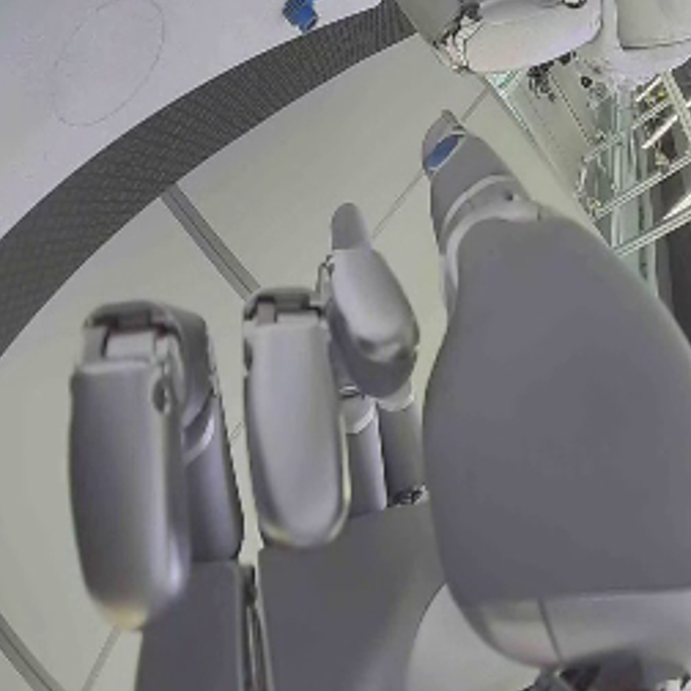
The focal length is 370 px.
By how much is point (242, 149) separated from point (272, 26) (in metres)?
0.82

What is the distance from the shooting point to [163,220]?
91.2 cm

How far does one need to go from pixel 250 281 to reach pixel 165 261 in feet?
0.80

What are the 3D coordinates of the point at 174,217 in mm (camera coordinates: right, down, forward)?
(-467, -252, 930)

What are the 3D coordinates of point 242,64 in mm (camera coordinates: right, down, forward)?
(-93, -176, 264)

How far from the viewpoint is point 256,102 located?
13.53 inches

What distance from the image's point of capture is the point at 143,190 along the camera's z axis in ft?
0.95

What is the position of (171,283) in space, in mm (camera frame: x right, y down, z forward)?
(-467, -116, 945)

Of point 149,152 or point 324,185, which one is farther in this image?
point 324,185

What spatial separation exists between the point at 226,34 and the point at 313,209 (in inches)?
34.71

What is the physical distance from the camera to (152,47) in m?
0.17

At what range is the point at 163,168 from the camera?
29.3 centimetres

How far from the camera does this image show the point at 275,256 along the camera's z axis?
3.578ft

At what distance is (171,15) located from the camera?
0.527 feet

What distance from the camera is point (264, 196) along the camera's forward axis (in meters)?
1.04

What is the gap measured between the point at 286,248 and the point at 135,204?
2.659ft

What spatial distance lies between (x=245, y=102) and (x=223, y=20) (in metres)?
0.13

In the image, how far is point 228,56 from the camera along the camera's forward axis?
0.24 meters

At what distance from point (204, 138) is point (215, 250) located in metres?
0.74
